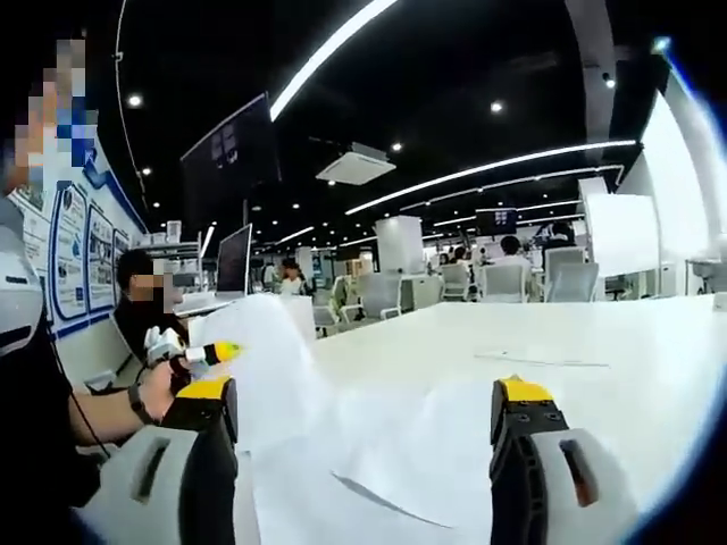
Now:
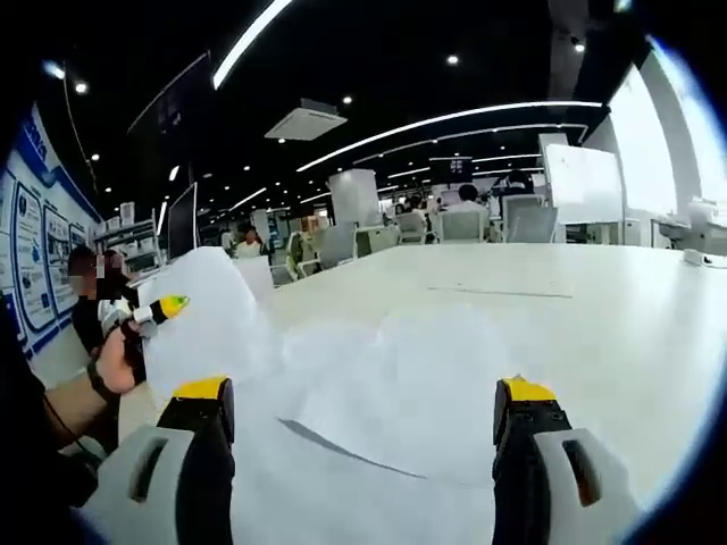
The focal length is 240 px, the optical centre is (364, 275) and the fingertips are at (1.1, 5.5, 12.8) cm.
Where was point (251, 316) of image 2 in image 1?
[306, 371]
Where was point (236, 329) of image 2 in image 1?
[291, 383]
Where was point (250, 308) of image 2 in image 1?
[305, 363]
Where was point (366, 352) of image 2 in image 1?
[413, 419]
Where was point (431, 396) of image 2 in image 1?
[471, 464]
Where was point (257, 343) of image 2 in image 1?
[311, 399]
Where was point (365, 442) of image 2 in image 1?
[415, 499]
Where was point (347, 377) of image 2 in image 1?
[397, 441]
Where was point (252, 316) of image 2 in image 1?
[307, 371]
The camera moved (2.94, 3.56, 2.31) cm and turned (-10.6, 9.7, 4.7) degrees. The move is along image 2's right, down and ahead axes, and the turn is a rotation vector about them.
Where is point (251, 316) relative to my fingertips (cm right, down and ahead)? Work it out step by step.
Match in image 1: (306, 371)
Lens distortion: too large to triangulate
Estimated depth ≈ 31.8 cm
Right of the camera ≈ -16.4 cm
Down from the camera ≈ 5.9 cm
Offset = (right, down, depth) - fingertips = (-16.4, 5.9, 31.8) - (1.1, 5.5, 12.8) = (-17.5, 0.4, 19.0) cm
Between the fingers? no
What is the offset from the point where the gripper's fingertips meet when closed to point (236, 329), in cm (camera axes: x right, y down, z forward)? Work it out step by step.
Match in image 1: (291, 383)
Lens distortion: too large to triangulate
Estimated depth ≈ 29.3 cm
Right of the camera ≈ -17.7 cm
Down from the camera ≈ 7.5 cm
Offset = (right, down, depth) - fingertips = (-17.7, 7.5, 29.3) - (1.1, 5.5, 12.8) = (-18.8, 2.0, 16.5) cm
Between the fingers? no
